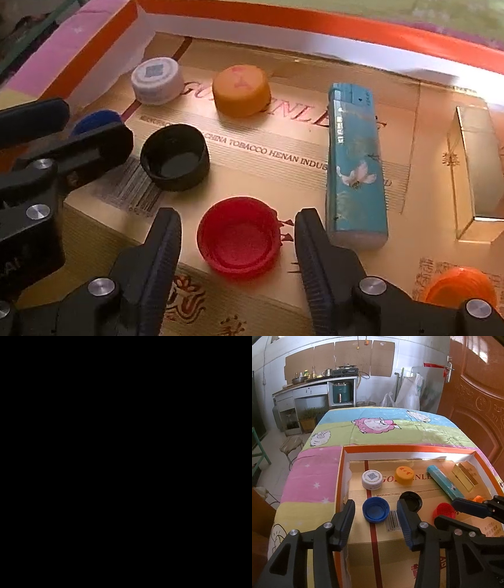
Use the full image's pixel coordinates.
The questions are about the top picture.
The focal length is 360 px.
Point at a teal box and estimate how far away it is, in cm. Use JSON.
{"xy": [355, 163], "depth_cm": 13.8}
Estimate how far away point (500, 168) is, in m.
0.12
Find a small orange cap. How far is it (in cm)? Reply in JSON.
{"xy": [459, 286], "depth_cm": 10.1}
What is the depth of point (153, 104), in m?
0.20
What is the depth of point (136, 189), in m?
0.16
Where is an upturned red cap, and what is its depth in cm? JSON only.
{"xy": [239, 245], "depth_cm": 13.2}
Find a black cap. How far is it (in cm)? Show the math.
Pixel: (175, 159)
Endpoints: (141, 166), (208, 151)
Apparent span = sqrt((208 - 141)^2 + (166 - 151)^2) = 69 px
True span: about 3.1 cm
Depth = focal length * true span / apparent span = 360 * 3.1 / 69 = 16.2 cm
